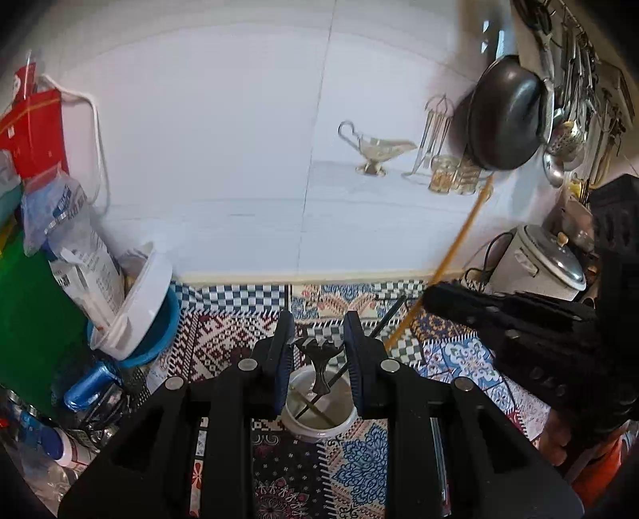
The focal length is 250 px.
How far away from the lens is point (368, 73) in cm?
25.9

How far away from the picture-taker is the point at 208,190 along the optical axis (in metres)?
0.328

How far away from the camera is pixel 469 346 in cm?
42.3

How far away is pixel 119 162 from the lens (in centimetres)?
25.6

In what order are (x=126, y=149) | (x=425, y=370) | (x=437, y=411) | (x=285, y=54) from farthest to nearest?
(x=425, y=370), (x=126, y=149), (x=285, y=54), (x=437, y=411)

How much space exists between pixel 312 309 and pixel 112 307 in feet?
1.110

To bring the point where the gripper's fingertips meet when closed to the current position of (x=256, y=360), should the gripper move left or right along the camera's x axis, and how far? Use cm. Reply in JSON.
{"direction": "left", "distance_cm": 2.3}

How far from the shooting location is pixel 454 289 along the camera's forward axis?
0.412 ft

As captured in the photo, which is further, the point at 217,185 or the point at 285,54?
the point at 217,185

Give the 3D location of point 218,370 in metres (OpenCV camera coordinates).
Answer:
(-0.158, 0.175, 0.329)

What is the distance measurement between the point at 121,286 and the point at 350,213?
38.2 cm

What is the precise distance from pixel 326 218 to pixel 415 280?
0.885ft

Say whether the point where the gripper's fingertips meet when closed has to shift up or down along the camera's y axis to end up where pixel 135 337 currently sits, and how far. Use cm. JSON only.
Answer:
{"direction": "down", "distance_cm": 6.3}

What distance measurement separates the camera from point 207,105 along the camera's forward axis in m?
0.251

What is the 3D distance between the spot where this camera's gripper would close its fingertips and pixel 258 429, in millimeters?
259

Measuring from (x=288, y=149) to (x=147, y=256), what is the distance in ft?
0.787

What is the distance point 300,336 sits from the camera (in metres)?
0.404

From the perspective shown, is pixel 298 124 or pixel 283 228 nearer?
pixel 298 124

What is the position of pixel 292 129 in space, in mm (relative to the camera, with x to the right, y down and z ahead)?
(-37, -172, 298)

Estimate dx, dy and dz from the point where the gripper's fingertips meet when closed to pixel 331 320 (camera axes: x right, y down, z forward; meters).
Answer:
(0.021, 0.080, 0.306)

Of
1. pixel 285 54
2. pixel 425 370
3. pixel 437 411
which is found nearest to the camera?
pixel 437 411

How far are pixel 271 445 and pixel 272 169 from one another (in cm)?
38.5

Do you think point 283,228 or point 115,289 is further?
point 283,228

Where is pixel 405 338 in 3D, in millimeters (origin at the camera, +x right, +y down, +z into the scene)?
(158, 150, 418)

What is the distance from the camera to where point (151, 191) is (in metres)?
0.302

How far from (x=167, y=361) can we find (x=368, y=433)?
1.089 feet

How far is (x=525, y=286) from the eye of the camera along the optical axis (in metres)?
0.408
